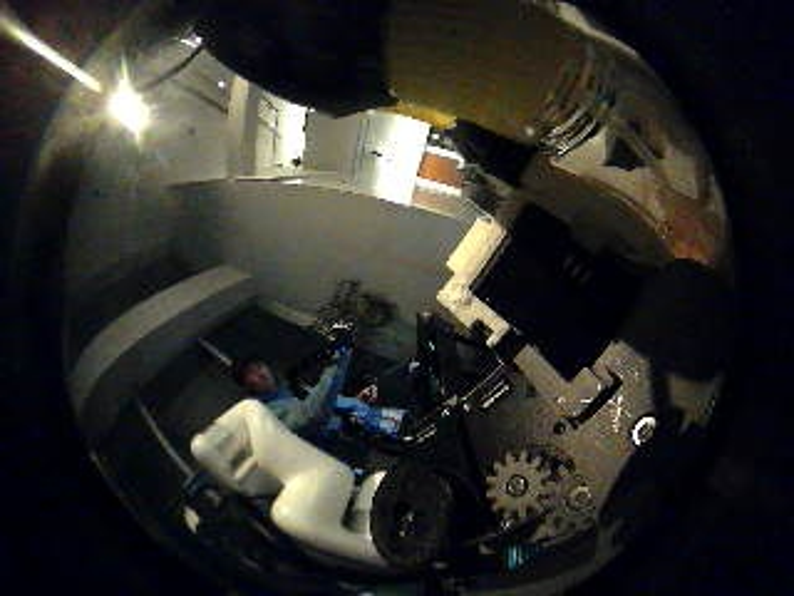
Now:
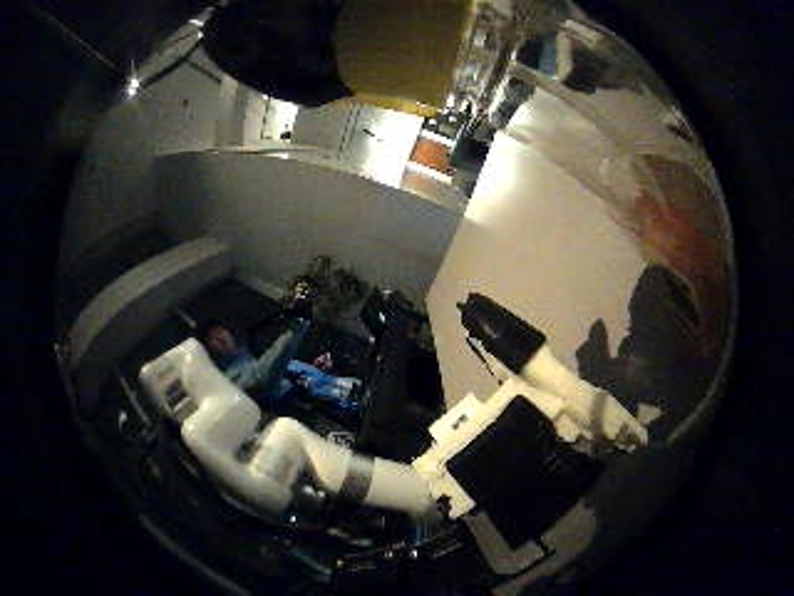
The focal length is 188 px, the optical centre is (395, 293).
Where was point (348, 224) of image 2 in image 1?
[372, 247]
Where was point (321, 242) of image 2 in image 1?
[344, 265]
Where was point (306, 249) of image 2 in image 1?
[329, 274]
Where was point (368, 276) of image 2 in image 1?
[395, 298]
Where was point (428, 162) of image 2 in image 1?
[437, 178]
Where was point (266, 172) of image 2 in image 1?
[284, 198]
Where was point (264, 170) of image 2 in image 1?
[281, 196]
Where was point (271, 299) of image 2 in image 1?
[298, 326]
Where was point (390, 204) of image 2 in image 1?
[411, 225]
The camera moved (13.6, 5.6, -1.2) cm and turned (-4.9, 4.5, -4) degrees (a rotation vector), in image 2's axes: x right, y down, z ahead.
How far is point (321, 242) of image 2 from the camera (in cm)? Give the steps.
Match in image 1: (344, 265)
Lens distortion: small
Without the rotation = (344, 265) rotated by (4.9, -4.5, 4) degrees = (329, 243)
Disparity in x = 329 - 321 = 8 px, too small to triangulate
Depth by eye: about 196.5 cm
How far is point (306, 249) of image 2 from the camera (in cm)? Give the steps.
Match in image 1: (329, 274)
Lens distortion: small
Without the rotation = (329, 274) rotated by (4.9, -4.5, 4) degrees = (313, 251)
Disparity in x = 313 - 306 = 7 px, too small to triangulate
Depth by eye: about 204.1 cm
